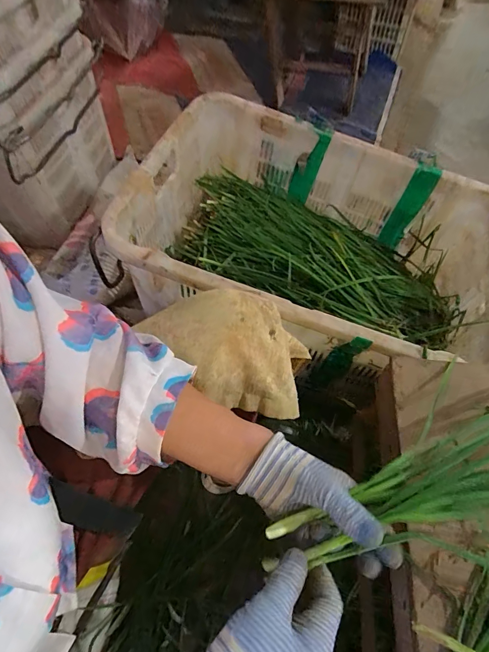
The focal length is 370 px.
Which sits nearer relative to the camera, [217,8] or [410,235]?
[410,235]

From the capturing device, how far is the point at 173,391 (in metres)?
0.327

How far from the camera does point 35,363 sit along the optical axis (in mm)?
294

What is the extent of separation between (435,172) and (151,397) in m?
0.775

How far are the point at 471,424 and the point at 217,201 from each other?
0.684 m

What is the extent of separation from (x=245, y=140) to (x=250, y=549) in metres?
0.868

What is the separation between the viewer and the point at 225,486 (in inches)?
27.35

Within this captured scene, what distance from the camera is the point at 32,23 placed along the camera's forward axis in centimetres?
93.4

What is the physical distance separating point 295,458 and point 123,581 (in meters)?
0.531

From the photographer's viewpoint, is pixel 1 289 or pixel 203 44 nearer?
pixel 1 289

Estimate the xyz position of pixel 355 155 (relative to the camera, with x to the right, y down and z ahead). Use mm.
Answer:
(238, -349, 831)

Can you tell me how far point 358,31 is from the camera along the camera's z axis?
1609 mm

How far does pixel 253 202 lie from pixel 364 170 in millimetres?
252

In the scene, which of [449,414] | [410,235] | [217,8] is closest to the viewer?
[449,414]

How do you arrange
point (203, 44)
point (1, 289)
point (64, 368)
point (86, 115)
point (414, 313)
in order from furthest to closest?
point (203, 44) → point (86, 115) → point (414, 313) → point (64, 368) → point (1, 289)

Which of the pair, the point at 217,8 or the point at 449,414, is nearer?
the point at 449,414

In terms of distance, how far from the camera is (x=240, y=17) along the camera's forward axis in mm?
1904

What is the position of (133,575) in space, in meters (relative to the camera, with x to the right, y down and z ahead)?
(-0.202, 0.458, 0.627)

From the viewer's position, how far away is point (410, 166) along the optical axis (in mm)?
802

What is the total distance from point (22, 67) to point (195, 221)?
0.486m

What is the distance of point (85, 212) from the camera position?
1171mm

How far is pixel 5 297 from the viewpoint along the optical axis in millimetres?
267

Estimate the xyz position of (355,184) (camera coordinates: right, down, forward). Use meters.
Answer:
(0.256, -0.309, 0.882)
